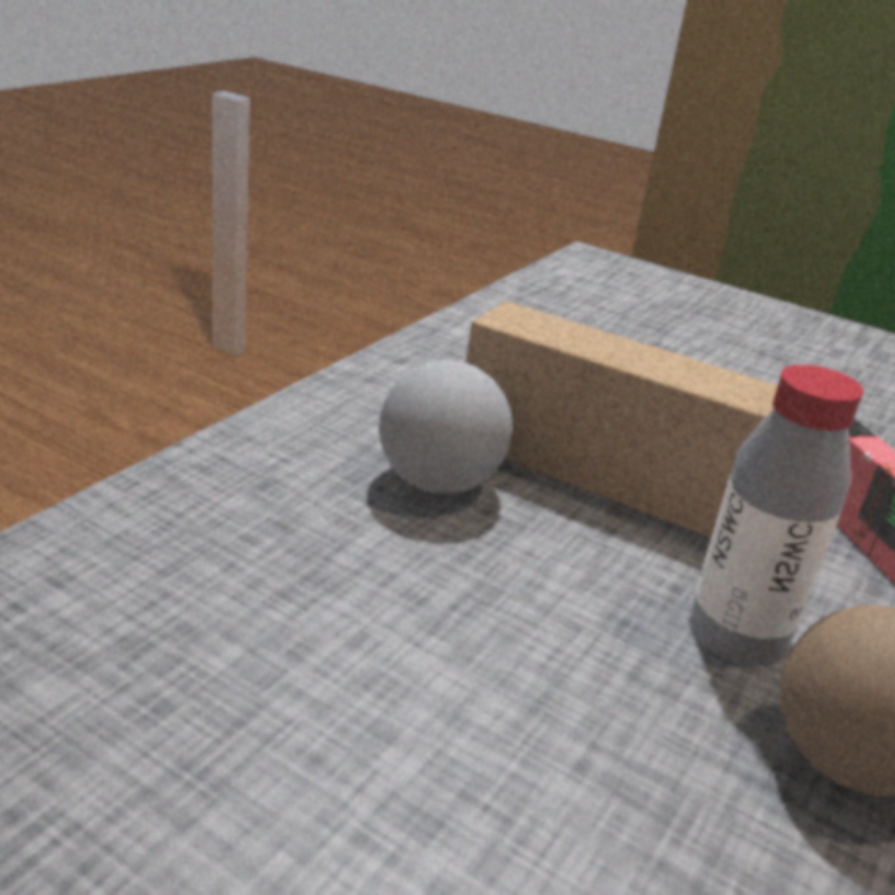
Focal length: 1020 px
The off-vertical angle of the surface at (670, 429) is 0 degrees.
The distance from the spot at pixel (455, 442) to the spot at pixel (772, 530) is 149mm.
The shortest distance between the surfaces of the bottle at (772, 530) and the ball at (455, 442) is 110mm.
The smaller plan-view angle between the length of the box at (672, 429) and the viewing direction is 64 degrees.
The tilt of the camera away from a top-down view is 60 degrees.
